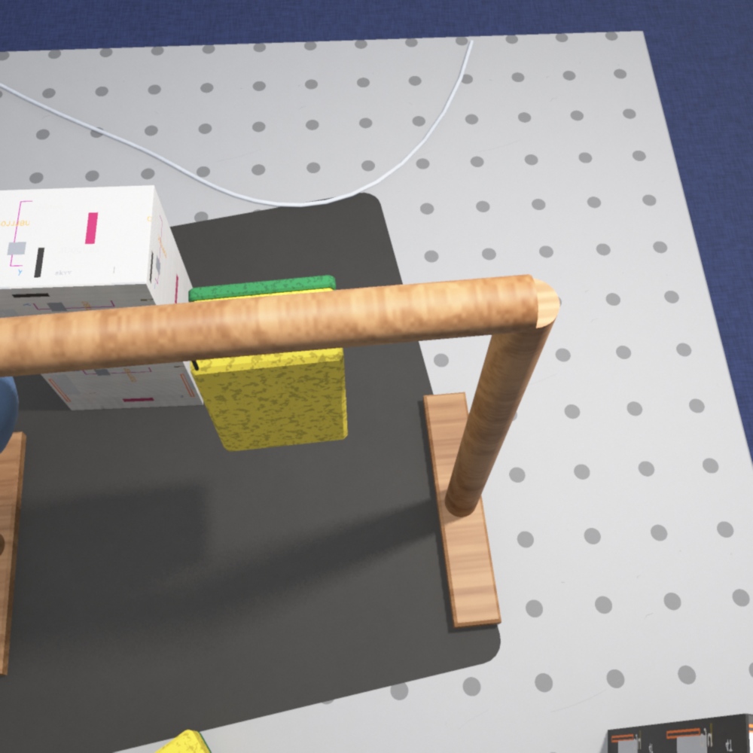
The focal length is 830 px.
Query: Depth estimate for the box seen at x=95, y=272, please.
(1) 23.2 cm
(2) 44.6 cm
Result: 2
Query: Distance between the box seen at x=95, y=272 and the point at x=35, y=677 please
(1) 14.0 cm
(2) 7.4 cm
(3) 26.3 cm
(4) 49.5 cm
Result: 3
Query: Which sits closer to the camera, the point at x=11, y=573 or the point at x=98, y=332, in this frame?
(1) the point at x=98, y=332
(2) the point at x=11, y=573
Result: 1
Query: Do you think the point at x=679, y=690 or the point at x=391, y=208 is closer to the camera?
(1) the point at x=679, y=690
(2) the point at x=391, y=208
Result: 1
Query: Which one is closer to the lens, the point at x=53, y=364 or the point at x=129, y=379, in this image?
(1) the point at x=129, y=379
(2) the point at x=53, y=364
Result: 2
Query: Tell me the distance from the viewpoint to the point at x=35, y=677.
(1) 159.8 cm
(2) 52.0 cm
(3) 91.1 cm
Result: 2
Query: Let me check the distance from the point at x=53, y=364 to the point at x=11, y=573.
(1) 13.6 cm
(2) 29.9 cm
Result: 2
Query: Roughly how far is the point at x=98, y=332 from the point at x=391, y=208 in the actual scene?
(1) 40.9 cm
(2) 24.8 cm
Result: 1
